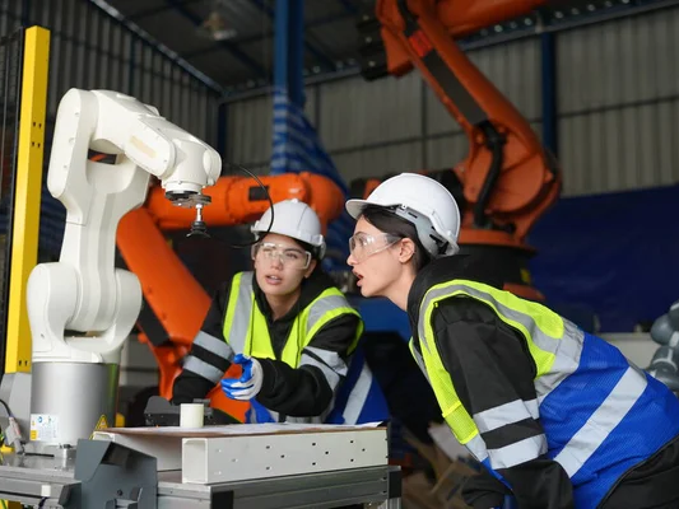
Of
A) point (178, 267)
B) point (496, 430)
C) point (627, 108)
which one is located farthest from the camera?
point (627, 108)

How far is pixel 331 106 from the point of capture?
1348 centimetres

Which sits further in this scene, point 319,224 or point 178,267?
point 178,267

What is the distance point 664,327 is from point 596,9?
356 inches

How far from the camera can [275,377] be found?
2.24m

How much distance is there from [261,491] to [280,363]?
77cm

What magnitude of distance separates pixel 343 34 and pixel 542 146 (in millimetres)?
8140

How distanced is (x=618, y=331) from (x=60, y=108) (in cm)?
698

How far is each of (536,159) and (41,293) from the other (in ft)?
10.6

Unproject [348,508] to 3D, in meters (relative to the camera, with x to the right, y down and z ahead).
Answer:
(0.02, 0.63, 2.00)

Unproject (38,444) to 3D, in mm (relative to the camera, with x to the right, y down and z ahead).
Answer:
(-799, 506, 2133)

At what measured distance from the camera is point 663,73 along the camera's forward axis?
10858mm

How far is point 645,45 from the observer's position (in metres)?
11.0

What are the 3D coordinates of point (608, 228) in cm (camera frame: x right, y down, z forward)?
(288, -28, 866)

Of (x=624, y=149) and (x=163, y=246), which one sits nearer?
(x=163, y=246)

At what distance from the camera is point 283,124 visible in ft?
17.3

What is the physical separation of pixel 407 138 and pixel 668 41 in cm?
399

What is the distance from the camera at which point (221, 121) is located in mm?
14533

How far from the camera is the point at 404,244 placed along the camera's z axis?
1.95 metres

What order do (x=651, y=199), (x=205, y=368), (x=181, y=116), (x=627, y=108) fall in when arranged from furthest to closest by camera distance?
(x=181, y=116) → (x=627, y=108) → (x=651, y=199) → (x=205, y=368)

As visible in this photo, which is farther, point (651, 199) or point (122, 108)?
point (651, 199)

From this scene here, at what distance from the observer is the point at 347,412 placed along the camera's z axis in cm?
280

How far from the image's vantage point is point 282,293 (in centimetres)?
279
